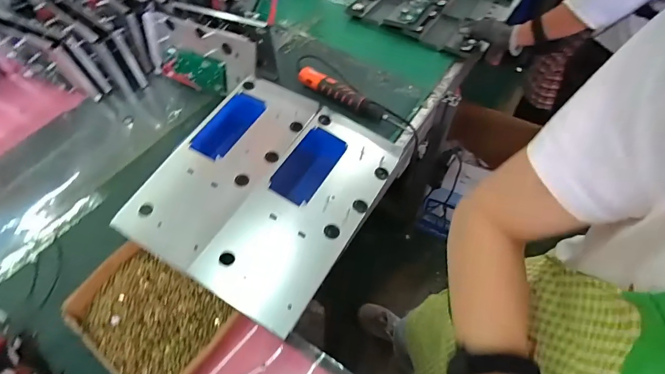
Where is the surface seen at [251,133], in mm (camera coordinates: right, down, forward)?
(-152, -101, 706)

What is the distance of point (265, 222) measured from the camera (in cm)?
60.7

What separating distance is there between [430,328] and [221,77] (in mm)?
687

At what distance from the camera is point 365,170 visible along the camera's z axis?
679 mm

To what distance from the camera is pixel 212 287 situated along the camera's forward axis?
0.547 m

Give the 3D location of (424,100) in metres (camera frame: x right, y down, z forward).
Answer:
(0.217, -0.205, 0.892)

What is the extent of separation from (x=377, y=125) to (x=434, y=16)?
1.441 feet

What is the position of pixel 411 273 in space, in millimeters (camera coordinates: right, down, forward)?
(304, 334, 1460)

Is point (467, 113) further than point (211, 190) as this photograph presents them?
Yes

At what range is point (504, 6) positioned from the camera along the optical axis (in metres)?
1.112

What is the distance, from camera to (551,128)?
9.28 inches

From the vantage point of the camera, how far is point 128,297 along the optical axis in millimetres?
597

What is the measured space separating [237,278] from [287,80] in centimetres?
55.4

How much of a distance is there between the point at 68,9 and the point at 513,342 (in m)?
1.066

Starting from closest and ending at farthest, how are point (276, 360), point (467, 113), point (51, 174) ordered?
point (276, 360) < point (51, 174) < point (467, 113)

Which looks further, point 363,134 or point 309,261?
point 363,134

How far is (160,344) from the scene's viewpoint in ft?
1.855

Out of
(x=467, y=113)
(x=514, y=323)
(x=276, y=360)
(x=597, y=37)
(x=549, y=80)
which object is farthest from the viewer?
(x=467, y=113)

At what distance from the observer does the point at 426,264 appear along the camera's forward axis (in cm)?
145.8

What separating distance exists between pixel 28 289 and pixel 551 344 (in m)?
0.767

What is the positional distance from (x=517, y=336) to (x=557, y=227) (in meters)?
0.090

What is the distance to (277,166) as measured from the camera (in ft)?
2.169

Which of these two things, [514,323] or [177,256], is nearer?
[514,323]
